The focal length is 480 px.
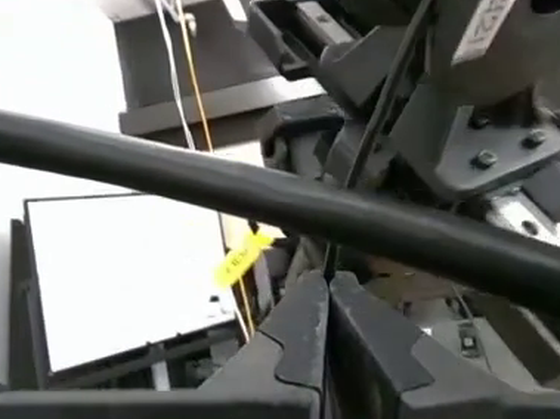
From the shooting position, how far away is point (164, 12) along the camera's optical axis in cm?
331.5

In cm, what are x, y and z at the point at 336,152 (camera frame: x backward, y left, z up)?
(-18.8, -2.2, 2.2)

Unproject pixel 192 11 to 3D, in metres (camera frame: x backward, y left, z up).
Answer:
(-3.383, 0.618, 1.413)

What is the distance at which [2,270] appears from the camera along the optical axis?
2.57 meters

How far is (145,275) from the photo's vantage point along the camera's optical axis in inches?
111.16

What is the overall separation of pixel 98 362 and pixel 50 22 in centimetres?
217.7

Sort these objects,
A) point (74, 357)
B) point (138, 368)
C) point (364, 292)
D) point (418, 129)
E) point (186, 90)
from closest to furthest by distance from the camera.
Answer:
point (364, 292), point (418, 129), point (74, 357), point (138, 368), point (186, 90)

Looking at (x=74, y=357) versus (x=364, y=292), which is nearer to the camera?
(x=364, y=292)

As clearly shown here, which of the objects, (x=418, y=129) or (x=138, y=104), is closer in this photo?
(x=418, y=129)

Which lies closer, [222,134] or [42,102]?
[42,102]

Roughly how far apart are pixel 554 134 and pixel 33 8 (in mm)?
3513

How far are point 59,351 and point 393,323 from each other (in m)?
2.64

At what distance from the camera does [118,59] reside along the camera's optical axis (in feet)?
11.61

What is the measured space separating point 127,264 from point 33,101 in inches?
46.16

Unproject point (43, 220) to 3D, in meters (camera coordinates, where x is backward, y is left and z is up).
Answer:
(-2.408, 1.193, -0.055)

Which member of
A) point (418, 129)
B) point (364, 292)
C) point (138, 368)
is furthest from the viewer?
point (138, 368)

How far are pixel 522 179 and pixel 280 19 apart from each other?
0.12 metres

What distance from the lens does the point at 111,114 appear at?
3.42 m

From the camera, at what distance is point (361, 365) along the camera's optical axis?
7.2cm

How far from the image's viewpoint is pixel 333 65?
173mm

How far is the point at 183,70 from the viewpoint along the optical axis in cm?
337.6

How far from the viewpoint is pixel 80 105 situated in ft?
10.47
